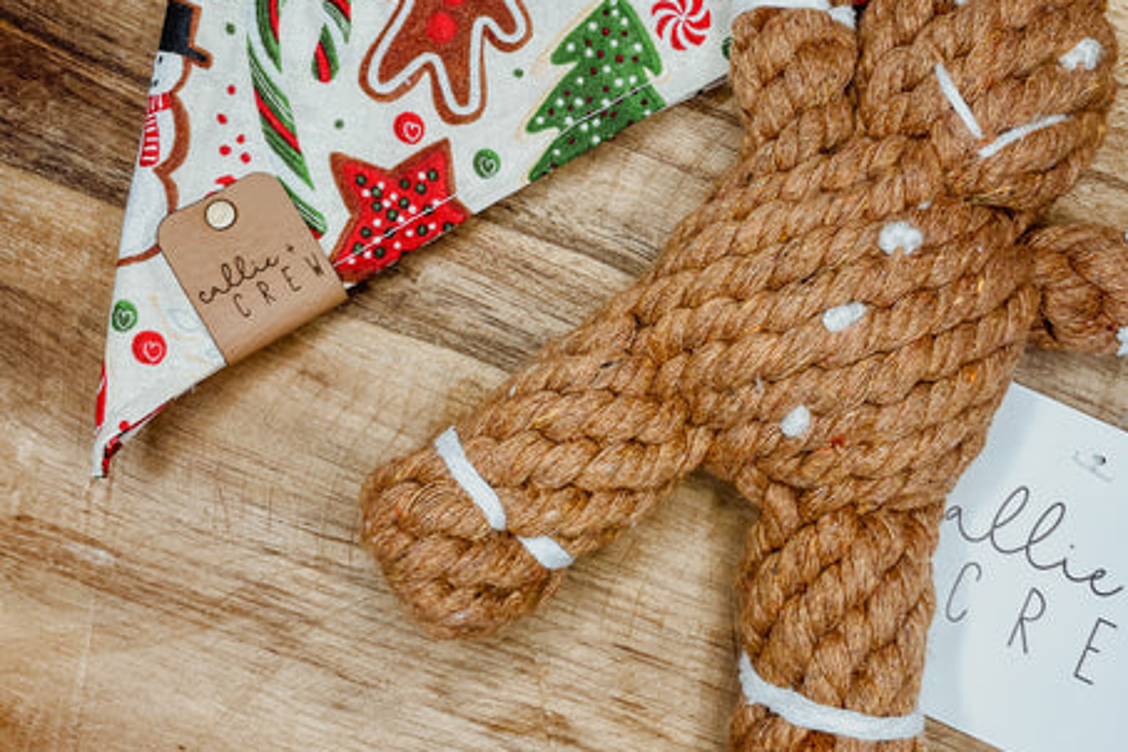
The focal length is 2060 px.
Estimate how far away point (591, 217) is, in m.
0.445
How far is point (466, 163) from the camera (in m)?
0.438
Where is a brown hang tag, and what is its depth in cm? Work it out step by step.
Location: (250, 265)
Opposite edges: (197, 202), (300, 324)
Size in the image = √((300 - 197)² + (324 - 202)²) = 160 px
Physical size ≈ 3.3 cm
Distance from the camera = focal length × physical size / size in the image = 2060 × 3.3 / 160 = 42.5 cm
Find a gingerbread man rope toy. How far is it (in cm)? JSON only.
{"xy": [827, 344], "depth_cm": 38.9}
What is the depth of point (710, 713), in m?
0.428
